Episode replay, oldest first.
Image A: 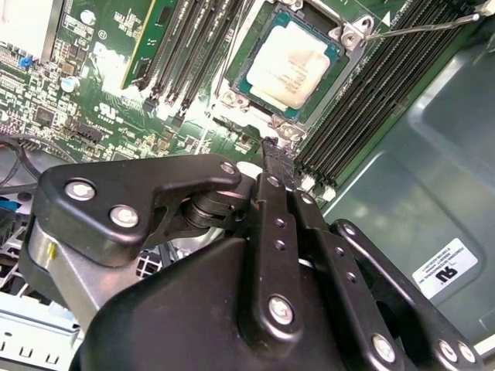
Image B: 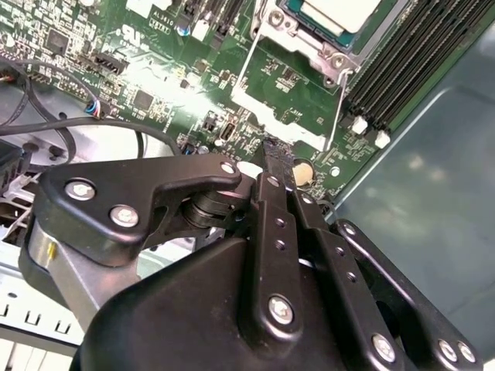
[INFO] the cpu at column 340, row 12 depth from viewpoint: 171 mm
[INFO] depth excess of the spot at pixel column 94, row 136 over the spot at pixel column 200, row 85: 32 mm
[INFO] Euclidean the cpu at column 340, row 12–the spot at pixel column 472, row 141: 101 mm
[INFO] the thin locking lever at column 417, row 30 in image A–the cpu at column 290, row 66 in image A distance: 71 mm
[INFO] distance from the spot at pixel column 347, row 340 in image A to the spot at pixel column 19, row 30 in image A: 230 mm
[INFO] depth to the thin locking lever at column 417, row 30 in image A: 149 mm
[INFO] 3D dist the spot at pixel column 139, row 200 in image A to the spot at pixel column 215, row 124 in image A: 152 mm
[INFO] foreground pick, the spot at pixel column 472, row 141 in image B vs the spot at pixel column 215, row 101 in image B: the spot at pixel column 472, row 141 in image B
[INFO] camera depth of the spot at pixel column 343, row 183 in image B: 242 mm
